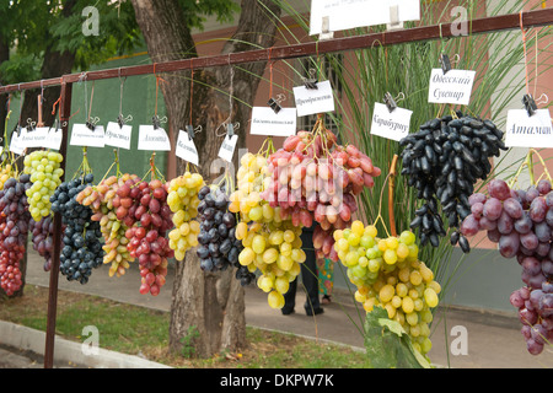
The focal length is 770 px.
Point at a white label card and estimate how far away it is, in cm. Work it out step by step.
Location: (273, 122)
Edge pixels: (252, 122), (296, 120)
Apparent size = √((296 - 252)² + (122 - 120)²) = 44 px
True size ≈ 10.7 cm
Depth = focal length · true size / apparent size = 770 · 10.7 / 44 = 187.2 cm
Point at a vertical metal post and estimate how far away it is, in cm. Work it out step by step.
Location: (57, 233)
Edge pixels: (47, 366), (66, 84)
Apparent size = √((66 - 47)² + (366 - 84)²) = 283 px
True size ≈ 89.8 cm
Depth = focal length · true size / apparent size = 770 · 89.8 / 283 = 244.3 cm
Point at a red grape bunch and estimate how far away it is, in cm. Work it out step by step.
Location: (318, 183)
Edge pixels: (310, 133), (332, 259)
Apparent size = √((332 - 310)² + (259 - 133)²) = 128 px
True size ≈ 27.8 cm
Depth = focal length · true size / apparent size = 770 · 27.8 / 128 = 167.2 cm
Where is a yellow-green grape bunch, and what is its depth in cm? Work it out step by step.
Location: (390, 278)
Edge pixels: (350, 227), (430, 348)
Apparent size = √((430 - 350)² + (348 - 227)²) = 145 px
True size ≈ 30.6 cm
Depth = focal length · true size / apparent size = 770 · 30.6 / 145 = 162.5 cm
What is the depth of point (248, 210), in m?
1.724
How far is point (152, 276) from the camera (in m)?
2.067
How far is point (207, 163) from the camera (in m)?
3.590
